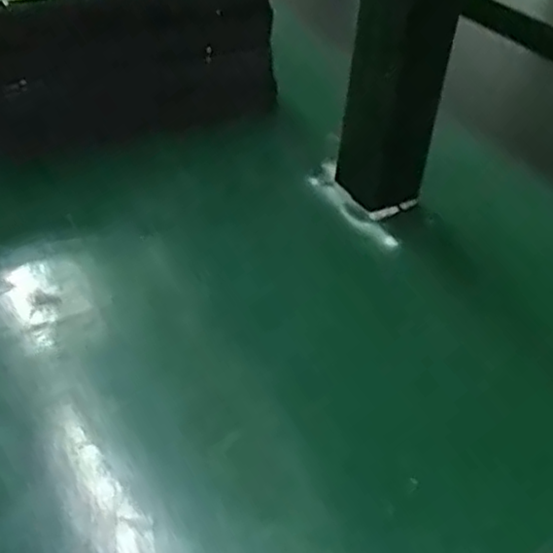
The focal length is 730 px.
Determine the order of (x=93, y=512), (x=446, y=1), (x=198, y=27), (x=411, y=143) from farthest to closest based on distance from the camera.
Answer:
(x=198, y=27) > (x=411, y=143) > (x=446, y=1) > (x=93, y=512)

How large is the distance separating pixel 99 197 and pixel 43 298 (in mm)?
234

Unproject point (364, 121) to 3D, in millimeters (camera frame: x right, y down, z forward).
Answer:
(56, -99, 471)

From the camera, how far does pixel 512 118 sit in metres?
1.13

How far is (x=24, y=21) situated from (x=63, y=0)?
3.1 centimetres

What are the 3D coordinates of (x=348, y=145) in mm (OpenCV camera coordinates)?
(47, -86, 482)

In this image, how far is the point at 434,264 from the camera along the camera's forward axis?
0.48 meters

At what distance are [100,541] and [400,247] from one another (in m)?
0.26

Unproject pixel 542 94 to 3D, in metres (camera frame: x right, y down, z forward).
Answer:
(0.404, -0.277, 1.136)

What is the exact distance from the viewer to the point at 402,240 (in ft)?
1.55

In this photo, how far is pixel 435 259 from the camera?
1.561ft

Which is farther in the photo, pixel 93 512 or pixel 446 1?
pixel 446 1

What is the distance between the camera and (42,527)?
0.30 m

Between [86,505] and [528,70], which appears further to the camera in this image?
[528,70]

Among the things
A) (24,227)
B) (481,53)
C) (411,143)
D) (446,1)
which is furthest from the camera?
(481,53)

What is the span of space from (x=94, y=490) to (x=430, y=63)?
300 mm

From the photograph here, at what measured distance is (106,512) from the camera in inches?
12.02

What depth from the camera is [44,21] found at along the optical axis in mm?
507

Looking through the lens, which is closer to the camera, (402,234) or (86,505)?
(86,505)

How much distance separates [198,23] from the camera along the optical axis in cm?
55.6

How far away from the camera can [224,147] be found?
2.126 ft

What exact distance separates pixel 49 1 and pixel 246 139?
0.702 feet

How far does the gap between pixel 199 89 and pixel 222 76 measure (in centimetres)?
2.1
